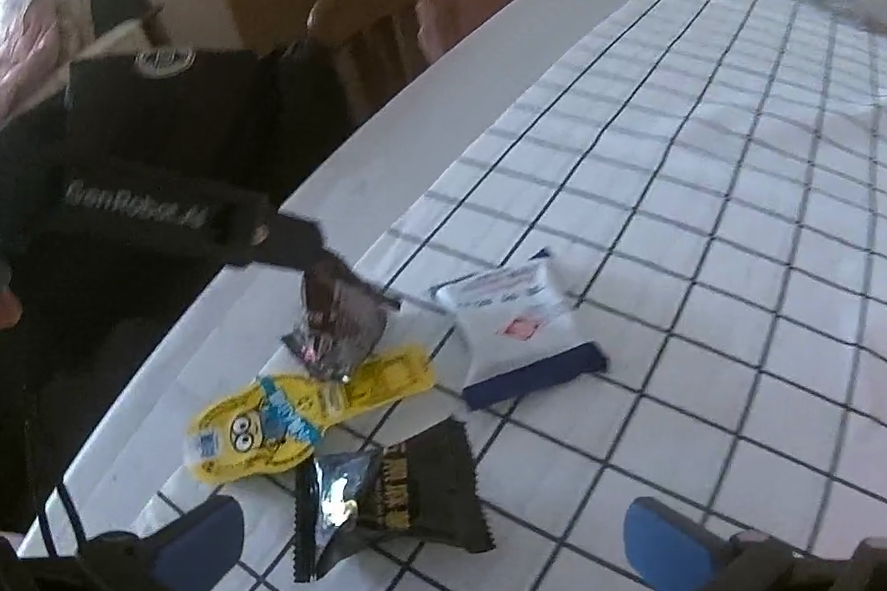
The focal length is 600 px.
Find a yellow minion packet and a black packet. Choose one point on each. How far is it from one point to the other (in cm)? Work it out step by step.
Yellow minion packet: at (265, 430), depth ≈ 26.0 cm
Black packet: at (416, 488), depth ≈ 20.8 cm
Gap in the image plane ≈ 7.2 cm
Depth gap = 26.0 - 20.8 = 5.2 cm
Distance = sqrt(gap in the image plane^2 + depth gap^2) = sqrt(7.2^2 + 5.2^2) = 8.9 cm
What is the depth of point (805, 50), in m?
0.43
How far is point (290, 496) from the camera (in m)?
0.25
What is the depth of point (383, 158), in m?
0.39
